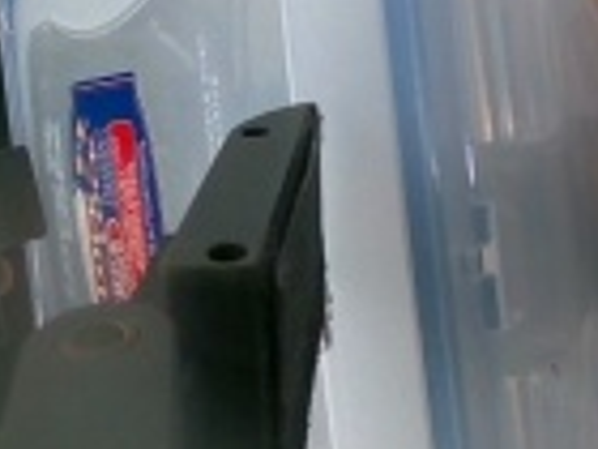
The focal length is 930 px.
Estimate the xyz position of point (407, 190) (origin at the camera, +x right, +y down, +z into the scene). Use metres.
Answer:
(0.010, -0.003, 0.084)

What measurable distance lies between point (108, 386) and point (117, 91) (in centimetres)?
15.8

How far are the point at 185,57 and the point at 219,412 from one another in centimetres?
11.4

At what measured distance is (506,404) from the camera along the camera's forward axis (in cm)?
8.5

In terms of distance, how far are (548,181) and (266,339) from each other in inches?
1.26

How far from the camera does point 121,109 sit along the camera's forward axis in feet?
0.69

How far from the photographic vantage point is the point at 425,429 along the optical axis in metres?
0.09

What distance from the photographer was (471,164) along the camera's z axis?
0.269ft

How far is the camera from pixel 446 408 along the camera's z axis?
0.280 feet

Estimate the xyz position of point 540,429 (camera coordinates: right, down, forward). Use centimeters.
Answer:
(2.3, 1.9, 8.7)

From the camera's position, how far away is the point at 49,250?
0.876 feet

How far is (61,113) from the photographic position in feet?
0.80

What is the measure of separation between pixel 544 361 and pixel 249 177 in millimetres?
32

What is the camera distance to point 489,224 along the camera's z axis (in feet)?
0.27

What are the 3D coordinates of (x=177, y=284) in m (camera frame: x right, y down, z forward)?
(-0.009, 0.004, 0.070)

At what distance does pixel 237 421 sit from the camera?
73mm

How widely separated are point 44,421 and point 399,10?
1.80 inches
